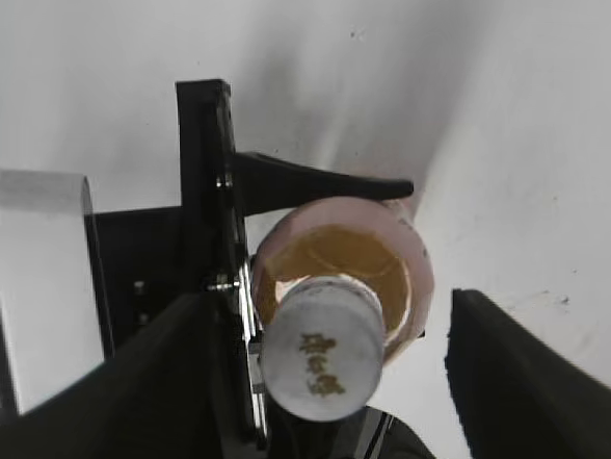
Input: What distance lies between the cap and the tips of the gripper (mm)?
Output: Around 9mm, I'd say.
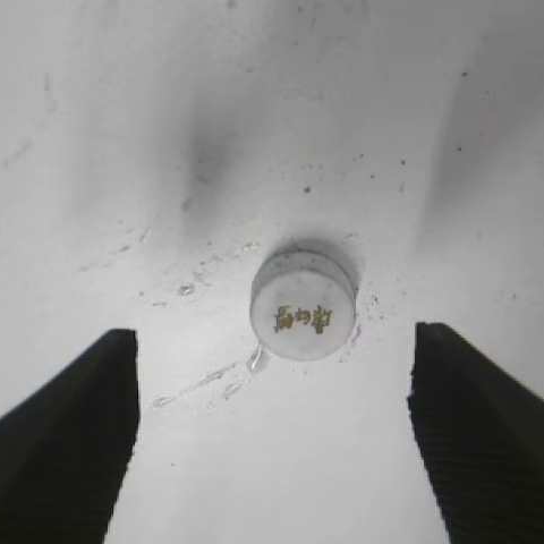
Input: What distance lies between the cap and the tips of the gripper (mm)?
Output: Around 28mm, I'd say.
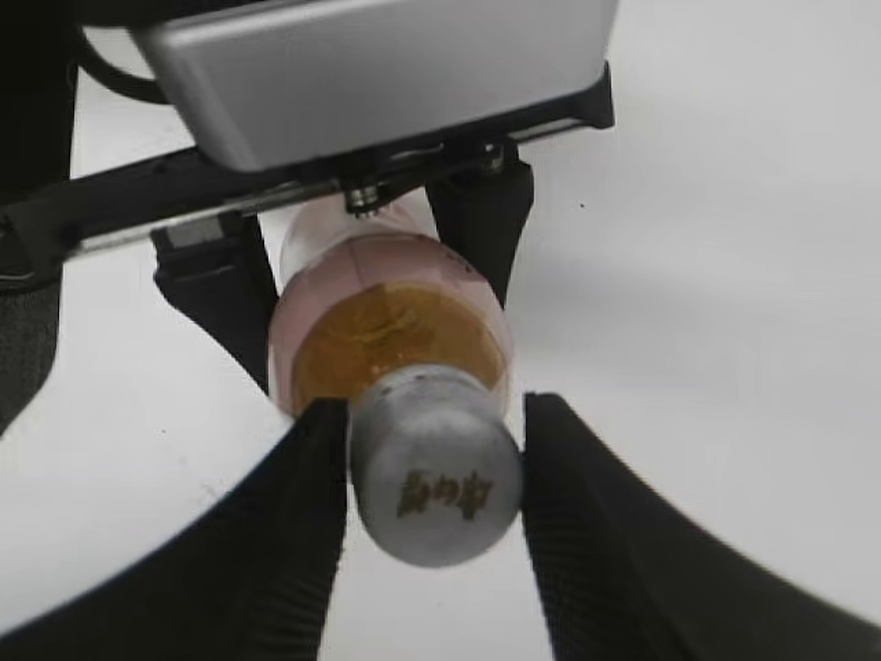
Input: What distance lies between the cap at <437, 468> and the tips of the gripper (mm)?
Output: Around 12mm, I'd say.
